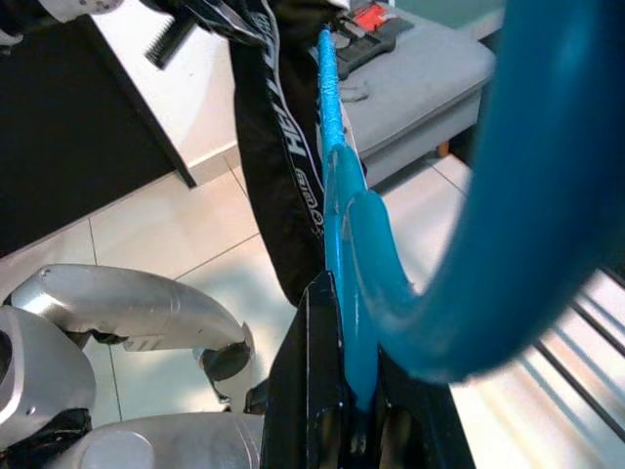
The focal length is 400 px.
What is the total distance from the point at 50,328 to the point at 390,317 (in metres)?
0.431

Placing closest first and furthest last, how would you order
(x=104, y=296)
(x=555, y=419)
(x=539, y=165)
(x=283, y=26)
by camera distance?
(x=539, y=165) < (x=283, y=26) < (x=104, y=296) < (x=555, y=419)

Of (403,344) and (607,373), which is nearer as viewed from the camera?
(403,344)

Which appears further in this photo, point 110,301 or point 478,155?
point 110,301

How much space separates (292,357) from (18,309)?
1.371 feet

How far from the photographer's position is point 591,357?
81.1 centimetres

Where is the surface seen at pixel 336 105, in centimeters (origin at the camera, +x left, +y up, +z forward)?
(-0.9, 4.7, 15.5)

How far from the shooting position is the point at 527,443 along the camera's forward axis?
75.2 cm

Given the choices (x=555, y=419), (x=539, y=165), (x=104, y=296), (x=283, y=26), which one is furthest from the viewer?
(x=555, y=419)

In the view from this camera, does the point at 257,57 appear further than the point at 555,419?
No

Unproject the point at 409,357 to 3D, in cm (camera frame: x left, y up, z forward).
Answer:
(-1.6, -2.1, 6.3)

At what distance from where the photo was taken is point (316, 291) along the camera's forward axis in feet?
0.283

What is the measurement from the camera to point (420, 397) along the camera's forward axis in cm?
6.8

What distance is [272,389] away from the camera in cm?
7.2

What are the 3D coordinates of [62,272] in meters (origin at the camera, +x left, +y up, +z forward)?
(0.279, -0.052, 0.438)

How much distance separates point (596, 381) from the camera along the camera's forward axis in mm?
784

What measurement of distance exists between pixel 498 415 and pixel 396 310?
0.892 meters

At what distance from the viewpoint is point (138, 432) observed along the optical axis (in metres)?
0.324

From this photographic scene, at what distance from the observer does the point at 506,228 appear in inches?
2.29

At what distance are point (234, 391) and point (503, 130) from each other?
0.770 meters

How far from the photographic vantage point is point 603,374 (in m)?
0.788

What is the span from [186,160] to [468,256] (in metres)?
1.394

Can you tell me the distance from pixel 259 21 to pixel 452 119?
2.744 feet
